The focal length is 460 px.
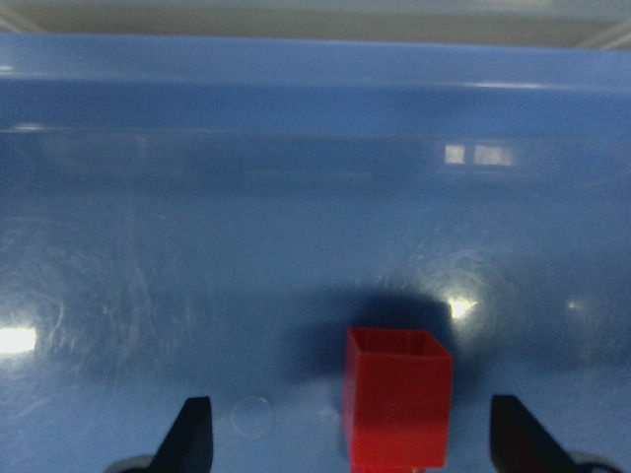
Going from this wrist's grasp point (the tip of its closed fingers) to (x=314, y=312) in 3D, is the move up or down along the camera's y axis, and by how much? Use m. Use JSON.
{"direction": "up", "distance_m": 0.029}

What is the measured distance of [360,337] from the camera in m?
0.167

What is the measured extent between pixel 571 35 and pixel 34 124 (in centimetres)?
20.2

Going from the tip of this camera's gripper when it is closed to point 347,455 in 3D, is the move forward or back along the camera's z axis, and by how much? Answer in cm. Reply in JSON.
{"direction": "forward", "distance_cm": 1.9}

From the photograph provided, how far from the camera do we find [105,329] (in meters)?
0.171

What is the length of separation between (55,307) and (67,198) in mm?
41

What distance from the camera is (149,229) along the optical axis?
0.170 metres

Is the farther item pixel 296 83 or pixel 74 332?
pixel 74 332

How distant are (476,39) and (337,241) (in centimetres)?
9.2

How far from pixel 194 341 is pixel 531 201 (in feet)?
0.461

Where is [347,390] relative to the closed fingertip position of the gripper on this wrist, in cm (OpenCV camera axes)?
(-0.2, -0.3, 0.4)

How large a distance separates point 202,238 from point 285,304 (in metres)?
0.040

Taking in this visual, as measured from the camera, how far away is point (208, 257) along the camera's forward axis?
0.564 feet

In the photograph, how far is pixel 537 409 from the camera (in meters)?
0.182

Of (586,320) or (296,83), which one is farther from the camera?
(586,320)

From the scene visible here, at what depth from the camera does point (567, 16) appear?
17.2 centimetres

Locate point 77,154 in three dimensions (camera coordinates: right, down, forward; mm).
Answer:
(-89, -30, 167)

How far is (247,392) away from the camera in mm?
176

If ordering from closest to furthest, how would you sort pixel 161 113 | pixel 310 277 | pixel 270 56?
pixel 270 56
pixel 161 113
pixel 310 277

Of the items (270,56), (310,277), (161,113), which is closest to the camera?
(270,56)

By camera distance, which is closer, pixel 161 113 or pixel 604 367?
pixel 161 113

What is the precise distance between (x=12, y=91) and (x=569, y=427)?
232 mm

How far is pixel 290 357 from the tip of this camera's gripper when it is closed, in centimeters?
3.0

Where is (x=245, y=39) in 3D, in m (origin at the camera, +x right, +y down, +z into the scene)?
(-0.021, -0.056, 0.130)

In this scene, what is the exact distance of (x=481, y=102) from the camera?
0.482 feet

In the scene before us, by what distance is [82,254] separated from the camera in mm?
169

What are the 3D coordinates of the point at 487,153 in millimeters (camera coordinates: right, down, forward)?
(64, -32, 175)
